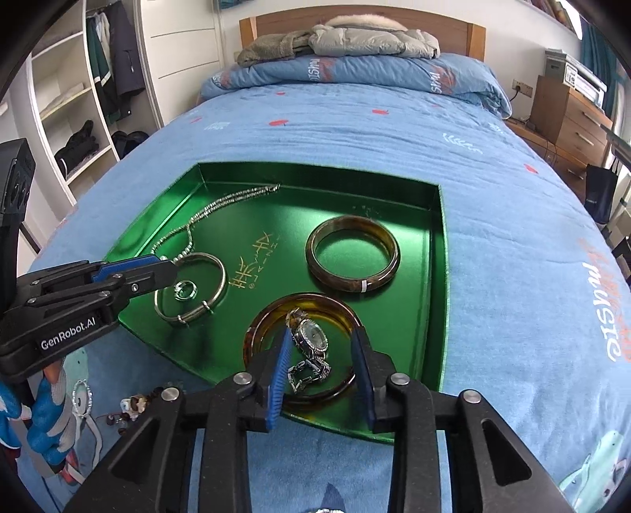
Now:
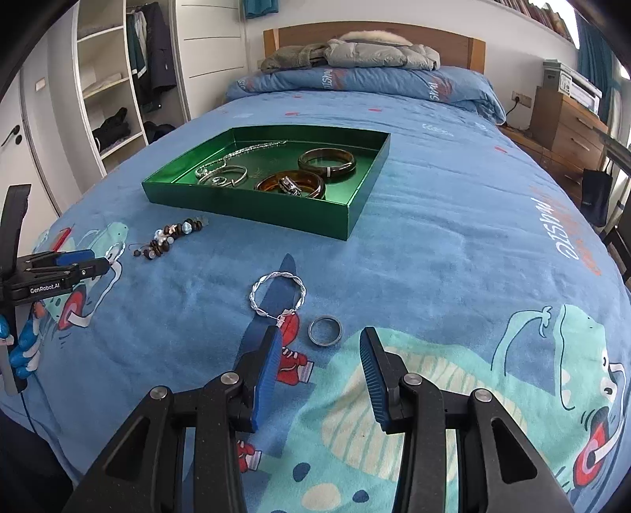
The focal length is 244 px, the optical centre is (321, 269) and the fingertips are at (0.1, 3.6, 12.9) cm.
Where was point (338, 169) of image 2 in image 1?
[377, 279]
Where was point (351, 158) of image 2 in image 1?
[391, 243]
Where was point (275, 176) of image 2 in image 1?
[277, 307]
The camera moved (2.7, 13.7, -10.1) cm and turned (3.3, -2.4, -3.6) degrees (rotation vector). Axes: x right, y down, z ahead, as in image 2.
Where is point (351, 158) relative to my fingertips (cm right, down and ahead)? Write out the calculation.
Same point in image 1: (391, 243)
Lens distortion: too large to triangulate
Depth ~ 28.9 cm
Right of the camera ~ 3.9 cm
Down from the camera ~ -14.2 cm
From the fingertips = (right, down, depth) - fingertips = (3.9, -14.2, 28.9) - (0.1, 3.6, 12.9) = (3.8, -17.8, 16.0) cm
Would the fingertips close on that exact spot? no
